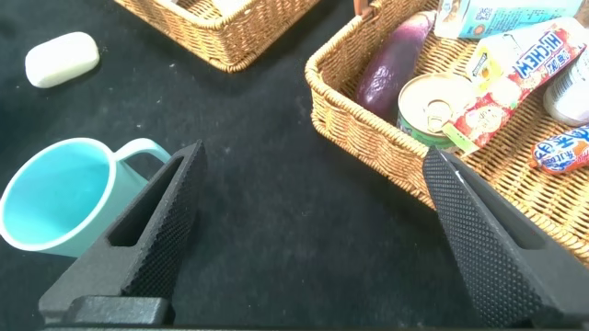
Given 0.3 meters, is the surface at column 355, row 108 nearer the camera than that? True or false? True
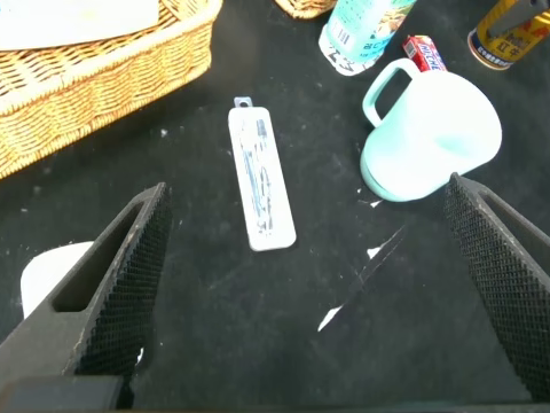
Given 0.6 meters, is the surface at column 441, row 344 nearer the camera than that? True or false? True
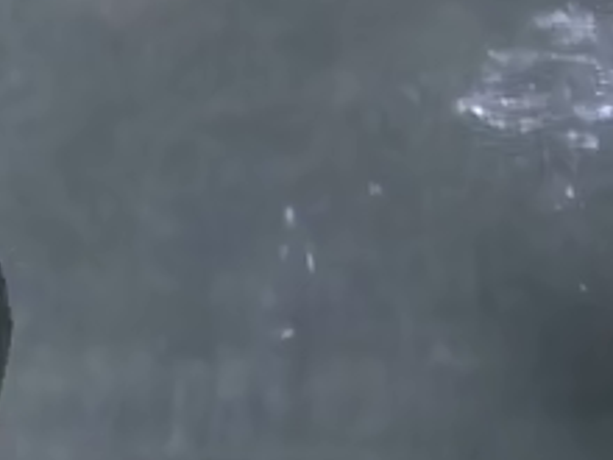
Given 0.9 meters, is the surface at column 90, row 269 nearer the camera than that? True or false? True
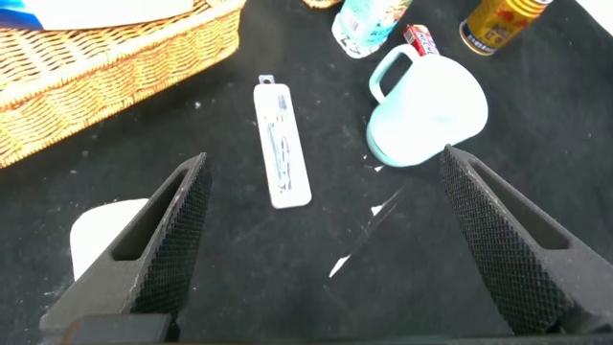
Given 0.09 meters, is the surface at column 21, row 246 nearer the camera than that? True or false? False
